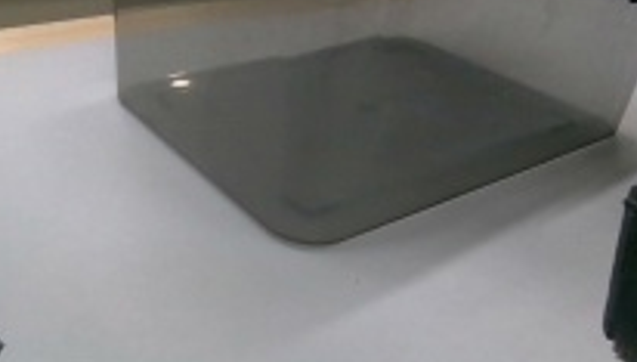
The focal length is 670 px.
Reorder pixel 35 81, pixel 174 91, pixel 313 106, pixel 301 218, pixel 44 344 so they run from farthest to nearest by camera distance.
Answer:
pixel 35 81, pixel 174 91, pixel 301 218, pixel 313 106, pixel 44 344

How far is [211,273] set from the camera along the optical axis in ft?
0.760

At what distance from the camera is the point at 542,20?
26.9 cm

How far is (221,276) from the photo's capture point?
0.759 ft

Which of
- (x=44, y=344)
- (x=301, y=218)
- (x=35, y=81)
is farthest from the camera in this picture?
(x=35, y=81)

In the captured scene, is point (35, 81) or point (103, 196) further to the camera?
point (35, 81)

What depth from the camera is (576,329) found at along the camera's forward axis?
237mm

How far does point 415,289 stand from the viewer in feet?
0.795

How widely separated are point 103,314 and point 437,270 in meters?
0.120

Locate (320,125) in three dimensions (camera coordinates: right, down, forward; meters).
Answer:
(0.000, -0.019, 0.226)

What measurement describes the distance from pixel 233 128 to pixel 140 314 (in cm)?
8.1

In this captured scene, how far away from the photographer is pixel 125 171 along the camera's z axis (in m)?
0.280

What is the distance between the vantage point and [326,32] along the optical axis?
21.0 cm

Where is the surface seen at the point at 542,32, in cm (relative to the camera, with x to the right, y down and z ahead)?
(8.6, -5.8, 27.3)

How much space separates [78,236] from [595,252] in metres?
0.199

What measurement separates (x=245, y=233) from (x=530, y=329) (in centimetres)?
10.3

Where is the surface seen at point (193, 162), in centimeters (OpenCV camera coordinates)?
(-5.5, -0.8, 28.7)

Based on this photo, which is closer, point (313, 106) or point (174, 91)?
point (313, 106)

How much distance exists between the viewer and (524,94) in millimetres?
288

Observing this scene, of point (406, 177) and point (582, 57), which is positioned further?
point (582, 57)

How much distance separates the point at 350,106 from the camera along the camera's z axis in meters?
0.223

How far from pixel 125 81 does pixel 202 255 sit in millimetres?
122

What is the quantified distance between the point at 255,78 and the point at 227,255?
6.4cm
